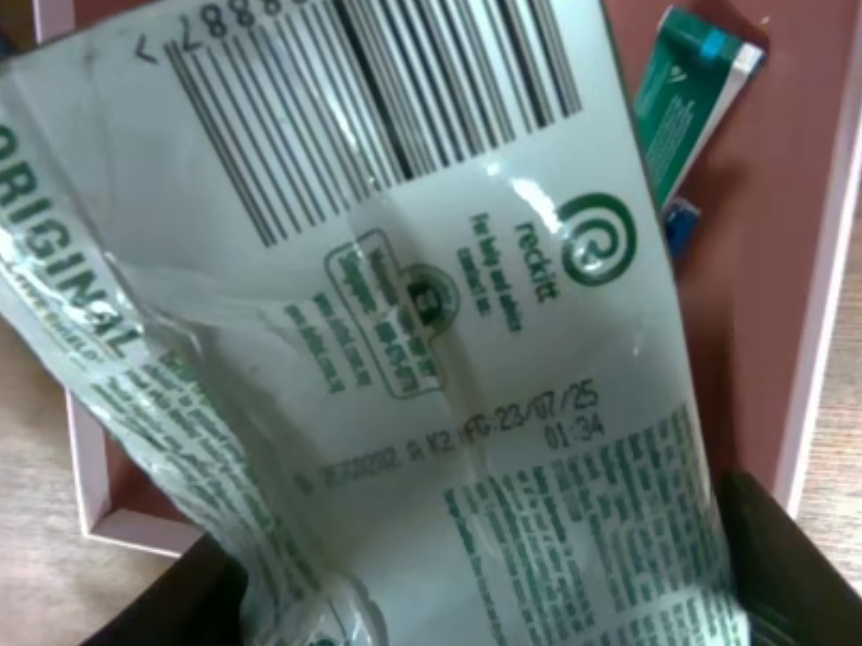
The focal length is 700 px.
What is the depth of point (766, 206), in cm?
23.3
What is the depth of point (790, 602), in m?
0.061
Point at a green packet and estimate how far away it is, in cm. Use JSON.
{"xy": [700, 69], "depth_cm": 22.5}
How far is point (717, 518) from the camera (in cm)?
7.1
